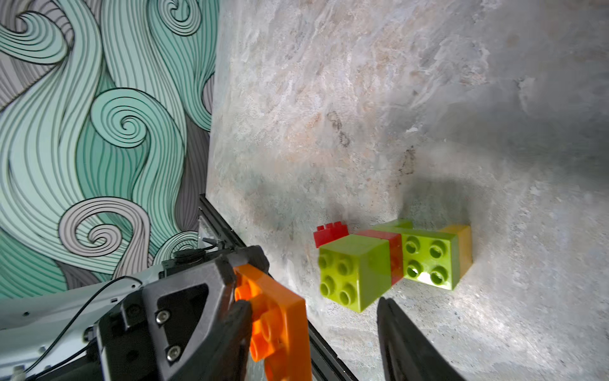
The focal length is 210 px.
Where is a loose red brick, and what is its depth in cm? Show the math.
Position in the image: (329, 233)
Endpoints: (314, 239), (346, 225)
Size in pixels = √((346 − 314)² + (239 − 225)²) = 35 px
True size ≈ 4.3 cm
Distance from the camera = focal length × true size ÷ size in pixels = 210 × 4.3 ÷ 35 = 25.8 cm
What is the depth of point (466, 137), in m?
0.176
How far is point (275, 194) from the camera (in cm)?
37.9
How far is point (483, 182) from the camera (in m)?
0.170
